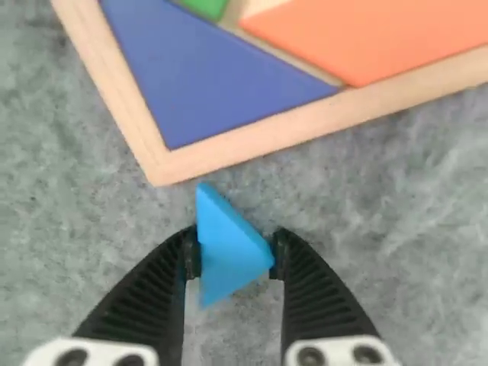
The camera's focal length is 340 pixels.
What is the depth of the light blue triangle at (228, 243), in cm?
11.3
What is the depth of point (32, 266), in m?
0.124
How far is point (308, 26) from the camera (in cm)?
8.7
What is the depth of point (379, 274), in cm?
13.2
